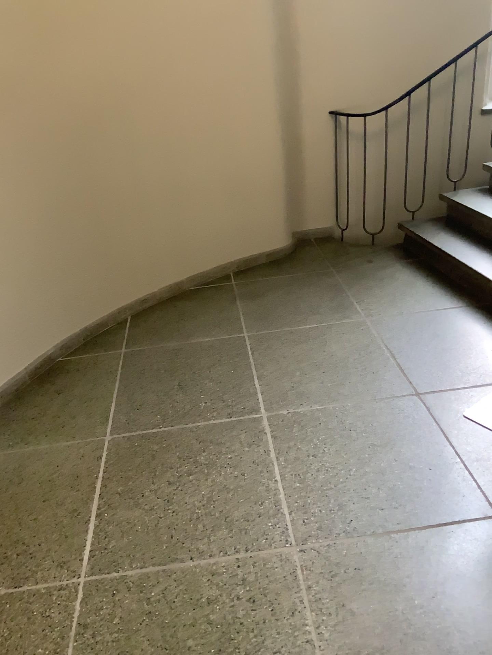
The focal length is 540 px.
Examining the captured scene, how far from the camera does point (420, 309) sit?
10.1ft

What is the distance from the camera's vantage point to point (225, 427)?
2307mm

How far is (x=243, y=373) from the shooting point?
2654 millimetres

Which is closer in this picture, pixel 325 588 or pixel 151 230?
pixel 325 588

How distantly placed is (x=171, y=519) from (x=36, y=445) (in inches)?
30.6

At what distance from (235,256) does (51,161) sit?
147 centimetres

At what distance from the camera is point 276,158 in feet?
12.2

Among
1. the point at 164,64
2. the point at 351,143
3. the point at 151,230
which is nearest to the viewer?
the point at 164,64

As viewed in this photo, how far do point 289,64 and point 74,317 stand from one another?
222 centimetres

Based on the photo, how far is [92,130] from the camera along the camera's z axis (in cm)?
286

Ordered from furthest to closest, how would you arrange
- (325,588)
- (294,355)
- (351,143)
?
1. (351,143)
2. (294,355)
3. (325,588)

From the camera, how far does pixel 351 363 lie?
104 inches

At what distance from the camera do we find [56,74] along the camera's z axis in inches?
104

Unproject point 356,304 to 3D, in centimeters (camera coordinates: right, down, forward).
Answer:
(65, -9, 320)

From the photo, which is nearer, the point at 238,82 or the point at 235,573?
the point at 235,573

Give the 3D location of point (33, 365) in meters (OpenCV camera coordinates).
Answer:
(-1.08, 0.23, 2.78)

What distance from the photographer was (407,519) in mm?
1789

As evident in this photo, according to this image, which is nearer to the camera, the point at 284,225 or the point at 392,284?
the point at 392,284

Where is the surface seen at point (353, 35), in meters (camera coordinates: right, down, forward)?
(0.73, -1.91, 3.65)

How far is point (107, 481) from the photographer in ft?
6.80

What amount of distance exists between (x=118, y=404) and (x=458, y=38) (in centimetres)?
334

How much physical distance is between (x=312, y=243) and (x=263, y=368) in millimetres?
1766

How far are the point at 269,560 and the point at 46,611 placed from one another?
68 cm
